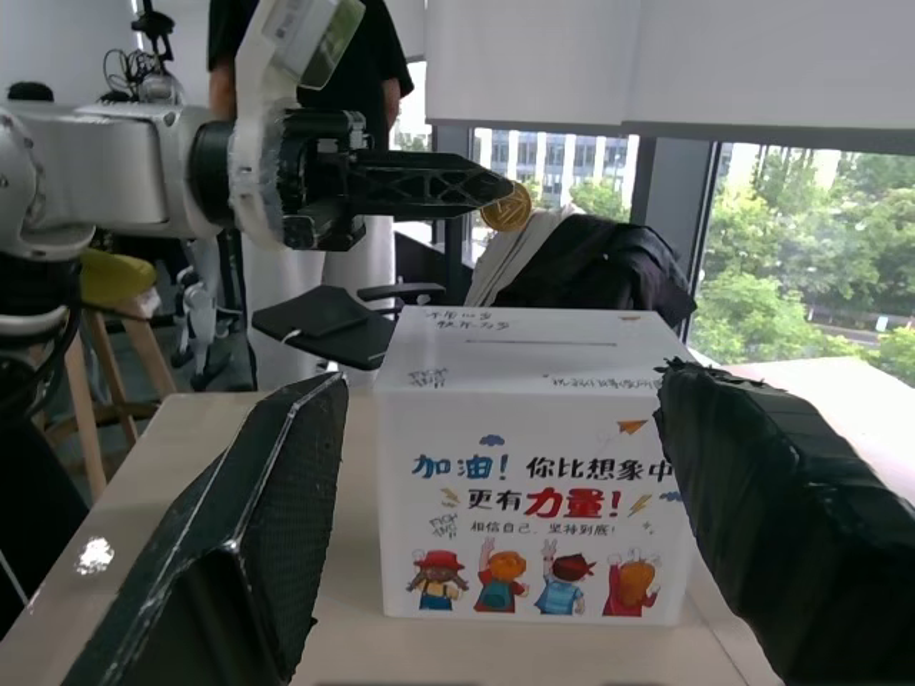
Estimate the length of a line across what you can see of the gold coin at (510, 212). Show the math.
Actual size ≈ 2.3 cm
Edges: (492, 228), (530, 195)
Size in the image = √((530 - 492)² + (228 - 195)²) = 50 px
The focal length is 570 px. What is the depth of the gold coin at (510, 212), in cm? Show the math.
Distance = focal length · actual size / size in the image = 570 · 2.3 / 50 = 26.2 cm
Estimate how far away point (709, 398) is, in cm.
8.6
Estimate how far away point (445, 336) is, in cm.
30.5
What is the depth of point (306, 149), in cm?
23.4
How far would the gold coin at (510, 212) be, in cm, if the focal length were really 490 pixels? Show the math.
Distance = focal length · actual size / size in the image = 490 · 2.3 / 50 = 22.5 cm
